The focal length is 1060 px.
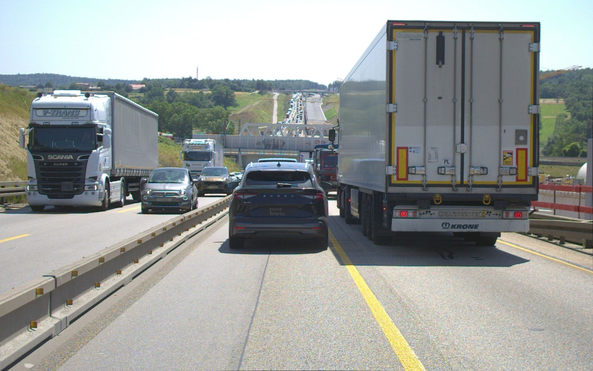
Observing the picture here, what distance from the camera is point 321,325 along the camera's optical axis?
33.2 ft

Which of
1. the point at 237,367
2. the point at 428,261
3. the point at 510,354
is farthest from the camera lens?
the point at 428,261

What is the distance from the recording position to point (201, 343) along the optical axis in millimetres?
8942

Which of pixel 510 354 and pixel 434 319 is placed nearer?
pixel 510 354

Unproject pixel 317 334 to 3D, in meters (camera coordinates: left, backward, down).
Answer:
(-0.21, -9.57, 1.37)

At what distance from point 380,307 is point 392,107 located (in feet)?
22.3

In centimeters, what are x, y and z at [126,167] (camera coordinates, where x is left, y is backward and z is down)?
(599, -3779, -51)

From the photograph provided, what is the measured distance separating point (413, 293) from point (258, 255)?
18.1ft

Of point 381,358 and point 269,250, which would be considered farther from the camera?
point 269,250

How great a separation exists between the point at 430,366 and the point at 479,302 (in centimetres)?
414

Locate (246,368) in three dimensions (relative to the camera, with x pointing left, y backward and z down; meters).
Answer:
(0.36, -7.90, 1.38)

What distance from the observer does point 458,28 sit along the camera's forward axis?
17.5 metres

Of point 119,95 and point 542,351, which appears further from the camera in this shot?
point 119,95

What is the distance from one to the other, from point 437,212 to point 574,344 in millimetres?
10418

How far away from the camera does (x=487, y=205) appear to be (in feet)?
63.8

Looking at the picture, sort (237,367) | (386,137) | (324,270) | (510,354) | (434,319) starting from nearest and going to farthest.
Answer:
1. (237,367)
2. (510,354)
3. (434,319)
4. (324,270)
5. (386,137)

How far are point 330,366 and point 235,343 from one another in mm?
1296

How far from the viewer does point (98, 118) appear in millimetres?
34755

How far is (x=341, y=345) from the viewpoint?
905 centimetres

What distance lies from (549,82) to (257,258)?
5608 mm

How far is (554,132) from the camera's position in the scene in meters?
17.5

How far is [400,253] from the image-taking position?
61.0ft

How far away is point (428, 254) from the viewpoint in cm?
1848
